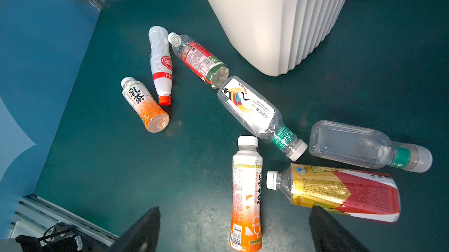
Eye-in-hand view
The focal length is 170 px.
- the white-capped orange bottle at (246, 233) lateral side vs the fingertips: right
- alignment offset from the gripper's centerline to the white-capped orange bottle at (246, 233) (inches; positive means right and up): 1.0, -7.7
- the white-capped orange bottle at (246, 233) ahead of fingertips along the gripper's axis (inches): 4.2
